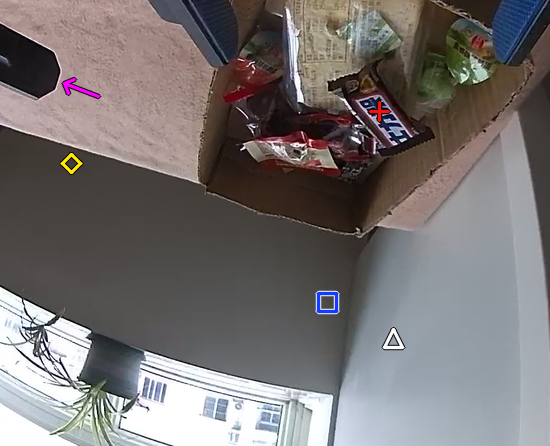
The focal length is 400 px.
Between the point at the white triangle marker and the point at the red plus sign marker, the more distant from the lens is the point at the white triangle marker.
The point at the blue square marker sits 87.1 centimeters from the camera.
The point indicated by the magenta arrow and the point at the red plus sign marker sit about 35.2 centimeters from each other.
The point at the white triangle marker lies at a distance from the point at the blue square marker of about 35.4 centimeters.
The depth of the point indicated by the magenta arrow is 38.3 centimeters.
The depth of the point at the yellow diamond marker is 97.3 centimeters.
